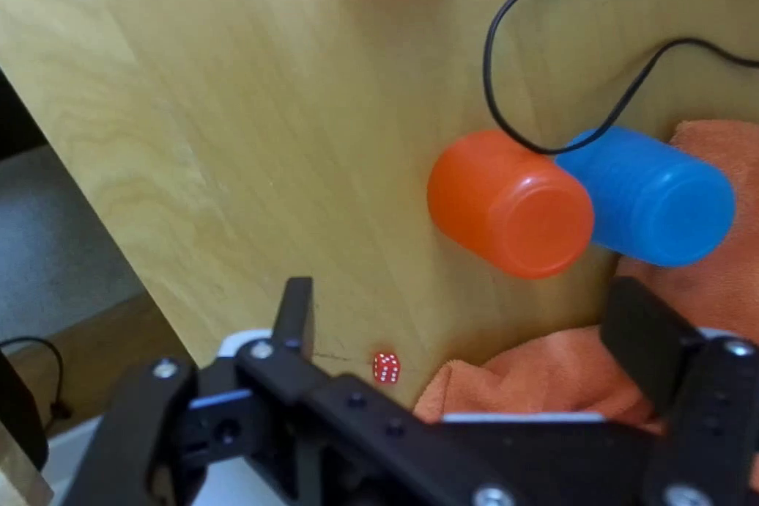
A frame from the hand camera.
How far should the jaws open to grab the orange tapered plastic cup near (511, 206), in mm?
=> 62 mm
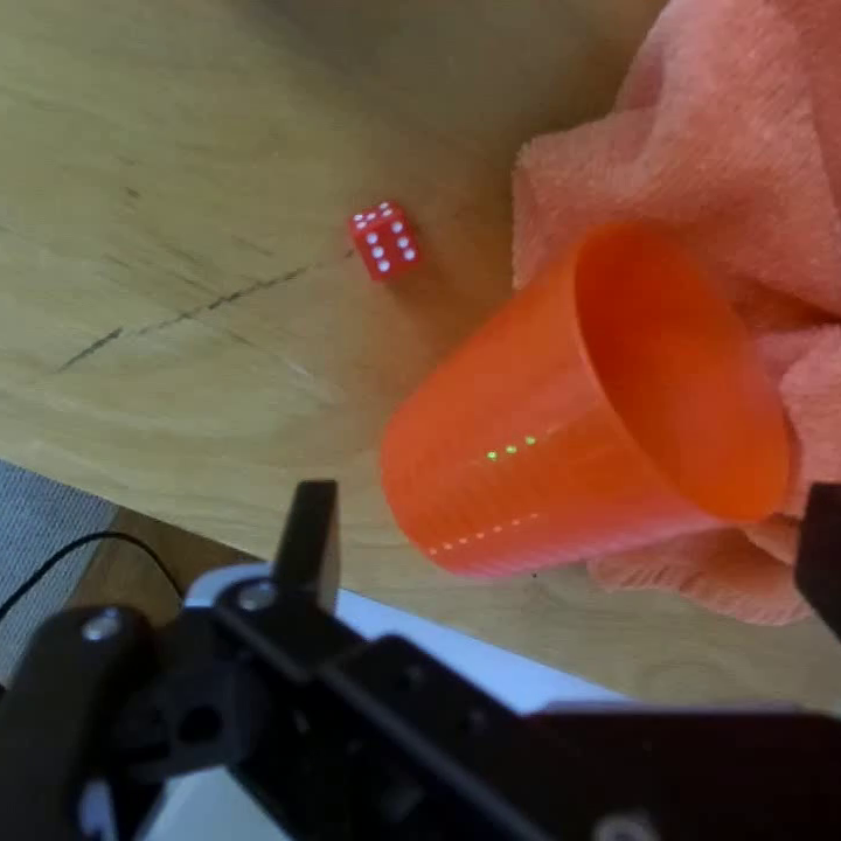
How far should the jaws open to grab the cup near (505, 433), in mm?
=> 68 mm
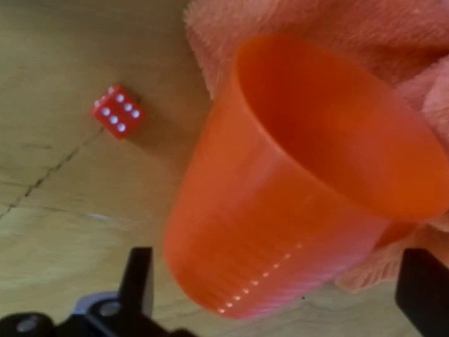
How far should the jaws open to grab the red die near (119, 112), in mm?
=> 17 mm
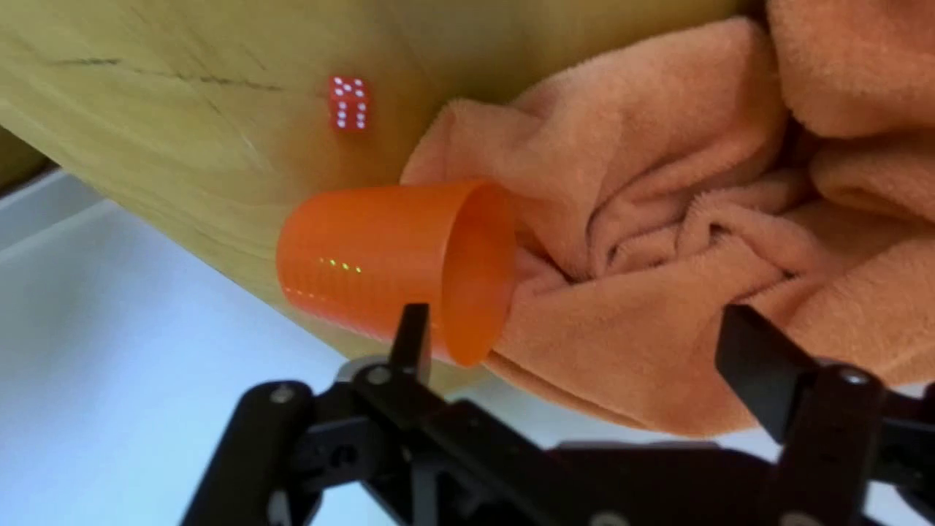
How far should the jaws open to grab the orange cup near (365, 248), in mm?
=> 62 mm
